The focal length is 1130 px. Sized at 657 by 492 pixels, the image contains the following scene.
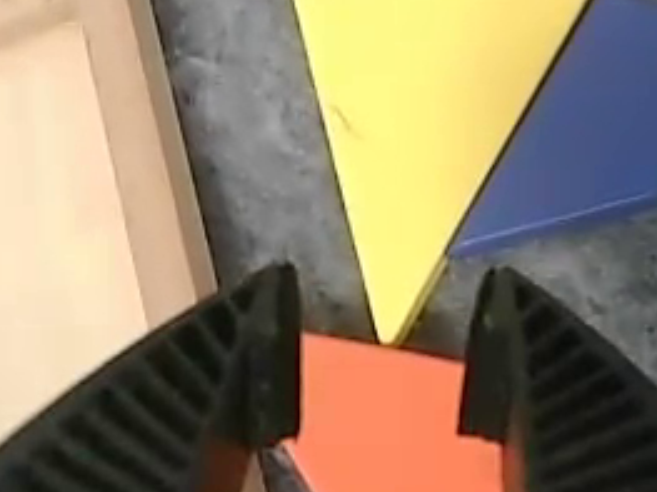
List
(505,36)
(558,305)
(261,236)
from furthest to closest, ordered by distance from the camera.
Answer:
(261,236) → (505,36) → (558,305)

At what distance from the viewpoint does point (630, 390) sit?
115 mm

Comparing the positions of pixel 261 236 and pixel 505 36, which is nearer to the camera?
pixel 505 36

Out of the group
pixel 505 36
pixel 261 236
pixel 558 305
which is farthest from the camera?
pixel 261 236

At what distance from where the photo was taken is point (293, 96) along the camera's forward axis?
0.630 ft

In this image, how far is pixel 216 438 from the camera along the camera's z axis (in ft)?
0.349

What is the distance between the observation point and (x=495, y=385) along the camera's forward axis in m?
0.124

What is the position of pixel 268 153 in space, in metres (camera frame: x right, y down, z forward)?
(-0.010, -0.016, 0.194)

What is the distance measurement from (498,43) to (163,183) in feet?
0.197

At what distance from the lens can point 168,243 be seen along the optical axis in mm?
189

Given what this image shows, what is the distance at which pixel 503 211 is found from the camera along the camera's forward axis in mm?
172

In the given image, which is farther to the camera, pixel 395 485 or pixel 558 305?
pixel 395 485

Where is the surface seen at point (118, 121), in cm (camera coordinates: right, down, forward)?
(-3.6, -2.1, 19.2)

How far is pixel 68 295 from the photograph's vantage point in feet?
0.657

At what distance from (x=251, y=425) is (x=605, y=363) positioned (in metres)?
0.037

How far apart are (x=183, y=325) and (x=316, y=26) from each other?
78 mm

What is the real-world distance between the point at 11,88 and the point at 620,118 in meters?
0.108

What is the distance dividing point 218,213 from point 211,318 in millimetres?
77

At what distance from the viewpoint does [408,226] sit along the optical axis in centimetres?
17.7

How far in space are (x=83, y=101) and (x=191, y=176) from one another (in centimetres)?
2.4

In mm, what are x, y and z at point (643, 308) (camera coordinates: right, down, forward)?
(47, 9, 172)

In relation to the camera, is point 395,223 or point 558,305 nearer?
point 558,305

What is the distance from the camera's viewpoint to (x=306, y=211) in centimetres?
19.1
